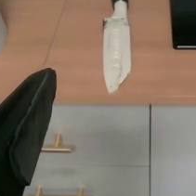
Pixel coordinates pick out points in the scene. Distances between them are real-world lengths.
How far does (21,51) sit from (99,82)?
0.466ft

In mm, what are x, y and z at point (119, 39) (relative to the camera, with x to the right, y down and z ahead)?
(35, -92, 476)

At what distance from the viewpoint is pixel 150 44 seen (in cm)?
48.3

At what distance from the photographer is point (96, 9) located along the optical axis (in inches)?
21.69

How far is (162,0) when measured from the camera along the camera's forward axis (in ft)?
1.819

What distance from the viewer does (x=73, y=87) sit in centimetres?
44.3

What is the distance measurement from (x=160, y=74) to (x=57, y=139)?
22.3 centimetres

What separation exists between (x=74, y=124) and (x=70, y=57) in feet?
0.373

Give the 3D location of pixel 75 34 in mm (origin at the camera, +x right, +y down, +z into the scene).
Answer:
(-35, -105, 512)

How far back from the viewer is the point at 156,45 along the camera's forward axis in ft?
1.576

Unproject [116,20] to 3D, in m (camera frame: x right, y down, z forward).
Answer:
(0.032, -0.130, 0.506)

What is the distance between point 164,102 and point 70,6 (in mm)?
262

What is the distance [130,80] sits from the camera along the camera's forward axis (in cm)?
44.2

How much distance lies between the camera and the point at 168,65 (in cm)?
45.2

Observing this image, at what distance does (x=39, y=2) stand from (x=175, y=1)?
0.254m

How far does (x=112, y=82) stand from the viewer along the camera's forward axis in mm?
437

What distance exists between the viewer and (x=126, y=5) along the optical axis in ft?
1.733

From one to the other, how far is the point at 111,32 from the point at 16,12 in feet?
0.621
